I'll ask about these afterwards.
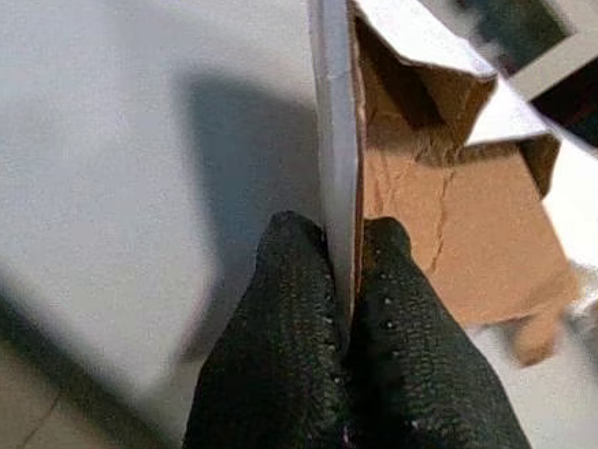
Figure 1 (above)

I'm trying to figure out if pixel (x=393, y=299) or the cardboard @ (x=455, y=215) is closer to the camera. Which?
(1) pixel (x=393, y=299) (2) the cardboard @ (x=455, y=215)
1
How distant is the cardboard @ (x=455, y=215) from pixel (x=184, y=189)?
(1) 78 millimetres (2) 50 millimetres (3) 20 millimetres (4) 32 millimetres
1
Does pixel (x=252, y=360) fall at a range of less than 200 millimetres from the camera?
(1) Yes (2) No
1
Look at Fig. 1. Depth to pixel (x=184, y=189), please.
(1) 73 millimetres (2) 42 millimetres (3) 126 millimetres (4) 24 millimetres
3
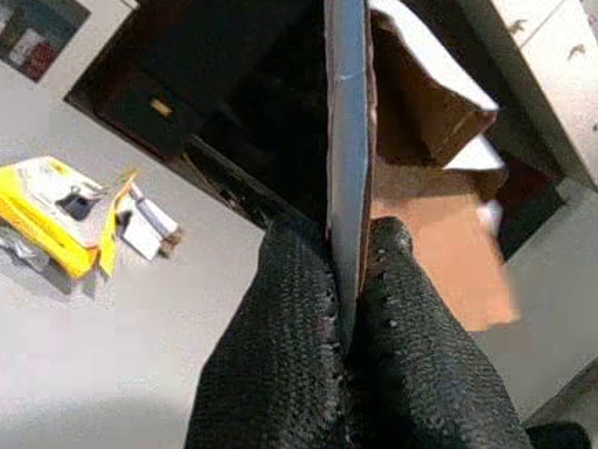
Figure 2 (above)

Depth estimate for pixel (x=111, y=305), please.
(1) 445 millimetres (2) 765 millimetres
1
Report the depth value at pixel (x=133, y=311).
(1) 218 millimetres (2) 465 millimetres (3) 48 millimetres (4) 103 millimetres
2
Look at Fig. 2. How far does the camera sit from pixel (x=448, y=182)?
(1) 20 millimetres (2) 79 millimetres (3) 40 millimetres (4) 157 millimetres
4
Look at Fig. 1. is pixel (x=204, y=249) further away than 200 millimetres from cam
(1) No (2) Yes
1
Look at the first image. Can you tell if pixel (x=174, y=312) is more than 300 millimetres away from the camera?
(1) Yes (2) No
2
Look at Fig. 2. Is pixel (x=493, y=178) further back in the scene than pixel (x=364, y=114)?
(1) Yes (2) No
1
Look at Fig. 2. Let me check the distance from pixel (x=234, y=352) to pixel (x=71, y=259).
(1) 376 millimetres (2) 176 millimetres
1
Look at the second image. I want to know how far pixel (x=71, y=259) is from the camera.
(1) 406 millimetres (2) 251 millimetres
1
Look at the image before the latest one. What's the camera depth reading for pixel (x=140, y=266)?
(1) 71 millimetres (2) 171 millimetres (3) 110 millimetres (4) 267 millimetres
3
